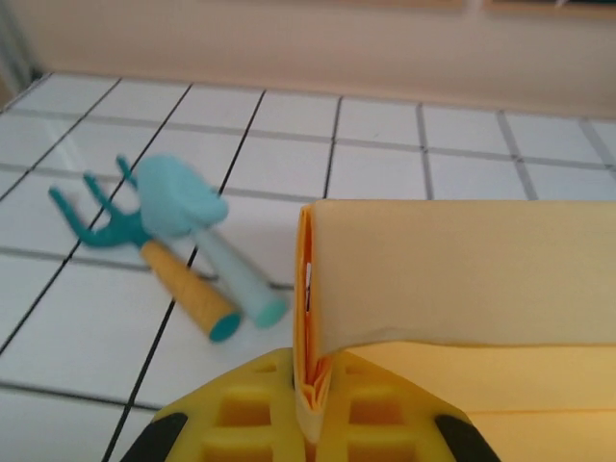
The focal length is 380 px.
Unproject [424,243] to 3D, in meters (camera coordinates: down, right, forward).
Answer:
(0.002, 0.022, 0.069)

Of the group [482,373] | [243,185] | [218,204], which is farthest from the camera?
[243,185]

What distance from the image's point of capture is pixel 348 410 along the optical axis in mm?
66

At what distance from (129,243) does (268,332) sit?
5.57 inches

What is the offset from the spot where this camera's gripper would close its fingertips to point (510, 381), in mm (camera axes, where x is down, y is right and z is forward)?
(17, 69, 36)

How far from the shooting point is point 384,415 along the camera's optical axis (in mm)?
69

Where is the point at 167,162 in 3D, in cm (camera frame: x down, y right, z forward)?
(-6.5, -12.6, 34.6)

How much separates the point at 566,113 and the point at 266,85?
1.272 ft

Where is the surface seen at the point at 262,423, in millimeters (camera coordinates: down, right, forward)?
(35, -8, 69)

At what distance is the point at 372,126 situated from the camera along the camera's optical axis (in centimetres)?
44.6

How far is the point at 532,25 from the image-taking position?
0.435 metres

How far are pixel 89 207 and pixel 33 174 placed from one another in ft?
0.285

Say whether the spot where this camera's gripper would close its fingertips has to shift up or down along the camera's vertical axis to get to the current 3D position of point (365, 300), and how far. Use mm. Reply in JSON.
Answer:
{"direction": "up", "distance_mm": 23}

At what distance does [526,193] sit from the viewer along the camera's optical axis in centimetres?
37.1

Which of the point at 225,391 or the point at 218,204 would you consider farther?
the point at 218,204

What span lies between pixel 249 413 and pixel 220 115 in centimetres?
43.6

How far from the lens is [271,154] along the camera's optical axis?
40.6 centimetres

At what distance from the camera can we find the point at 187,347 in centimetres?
25.7

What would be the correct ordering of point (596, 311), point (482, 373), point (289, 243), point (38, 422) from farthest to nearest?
point (289, 243)
point (38, 422)
point (482, 373)
point (596, 311)

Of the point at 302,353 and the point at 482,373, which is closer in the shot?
the point at 302,353

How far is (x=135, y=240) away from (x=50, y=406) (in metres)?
0.128

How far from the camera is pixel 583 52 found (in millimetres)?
446

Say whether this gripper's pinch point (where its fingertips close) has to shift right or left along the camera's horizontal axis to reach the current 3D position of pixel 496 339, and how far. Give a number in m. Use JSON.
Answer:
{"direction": "right", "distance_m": 0.027}

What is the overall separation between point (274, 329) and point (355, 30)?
1.254ft

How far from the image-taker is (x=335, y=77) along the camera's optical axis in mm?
507

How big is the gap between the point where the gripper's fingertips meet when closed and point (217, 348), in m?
0.180

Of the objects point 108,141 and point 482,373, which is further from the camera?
point 108,141
